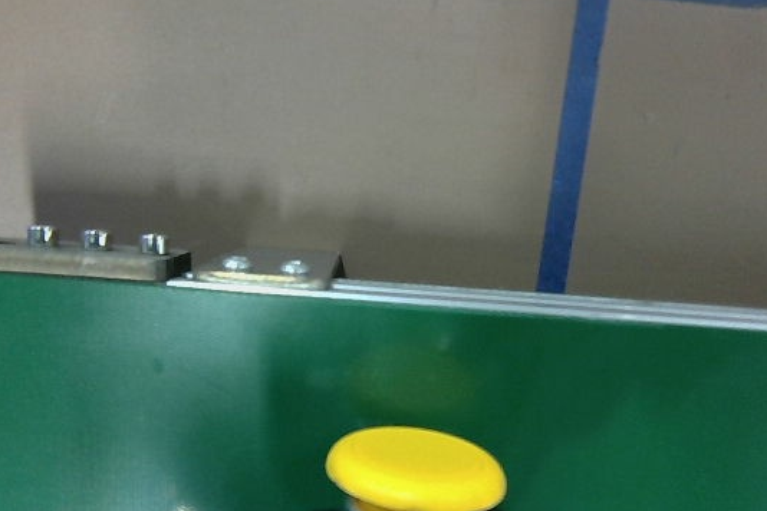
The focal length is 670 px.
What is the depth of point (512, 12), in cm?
21.6
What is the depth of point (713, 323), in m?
0.17
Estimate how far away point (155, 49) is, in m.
0.22
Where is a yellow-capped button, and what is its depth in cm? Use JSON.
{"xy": [415, 472], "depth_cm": 13.9}
